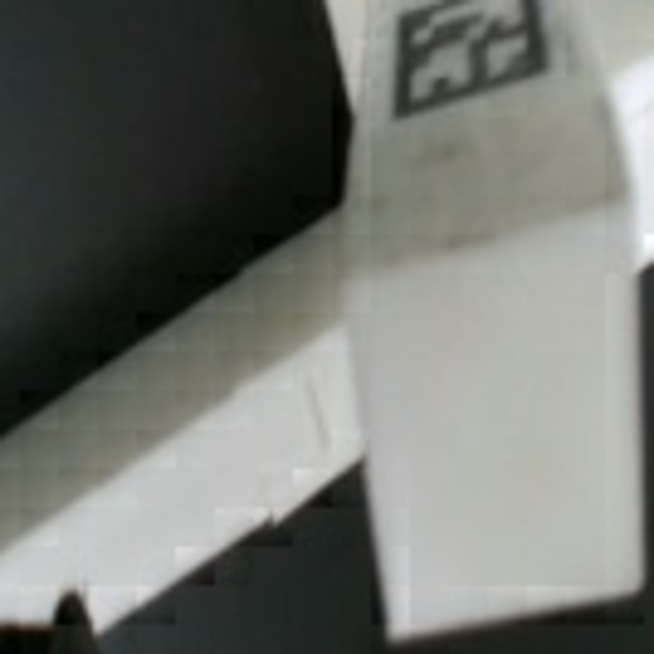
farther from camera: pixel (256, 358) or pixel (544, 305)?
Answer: Pixel (256, 358)
